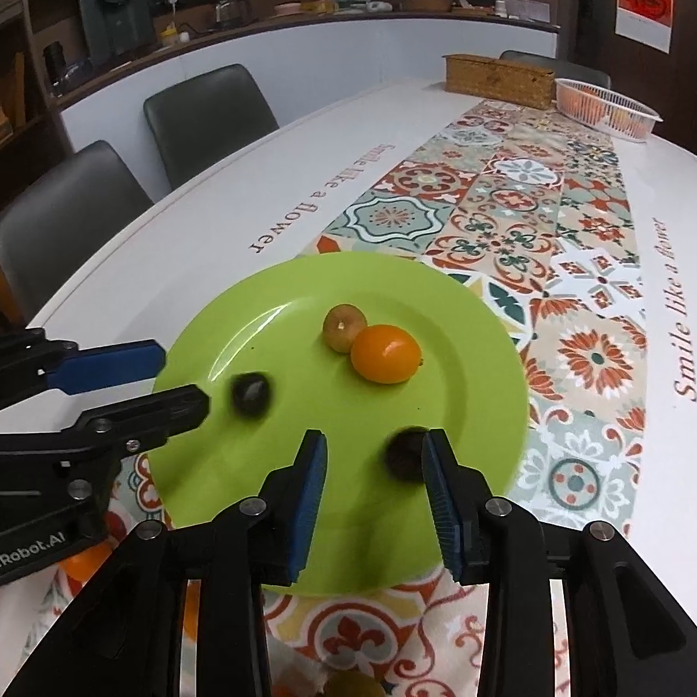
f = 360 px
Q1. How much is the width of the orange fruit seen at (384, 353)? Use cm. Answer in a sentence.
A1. The estimated width of the orange fruit seen at (384, 353) is 3.8cm.

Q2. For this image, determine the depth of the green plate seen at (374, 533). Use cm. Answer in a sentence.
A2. The green plate seen at (374, 533) lies at roughly 14.2cm from the camera.

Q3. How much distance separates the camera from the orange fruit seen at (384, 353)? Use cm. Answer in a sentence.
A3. From the lens, the orange fruit seen at (384, 353) is about 18.6cm away.

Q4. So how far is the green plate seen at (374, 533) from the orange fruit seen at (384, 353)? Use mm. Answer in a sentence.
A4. The segment joining the green plate seen at (374, 533) and the orange fruit seen at (384, 353) has a length of 90mm.

